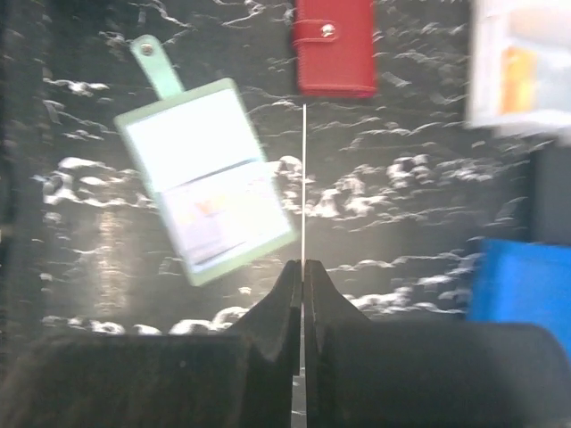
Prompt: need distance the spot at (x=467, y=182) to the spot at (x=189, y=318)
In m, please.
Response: ~0.31 meters.

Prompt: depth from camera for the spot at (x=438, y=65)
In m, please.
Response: ~0.40 meters.

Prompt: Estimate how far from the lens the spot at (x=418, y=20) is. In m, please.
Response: ~0.39 meters.

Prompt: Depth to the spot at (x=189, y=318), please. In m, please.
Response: ~0.35 meters.

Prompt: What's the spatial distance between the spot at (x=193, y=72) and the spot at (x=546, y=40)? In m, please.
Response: ~0.38 meters.

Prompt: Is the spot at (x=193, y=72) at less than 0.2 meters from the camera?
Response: No.

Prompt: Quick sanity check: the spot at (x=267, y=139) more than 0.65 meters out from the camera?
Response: No.

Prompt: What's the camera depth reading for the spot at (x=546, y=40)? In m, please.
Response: ~0.40 meters.

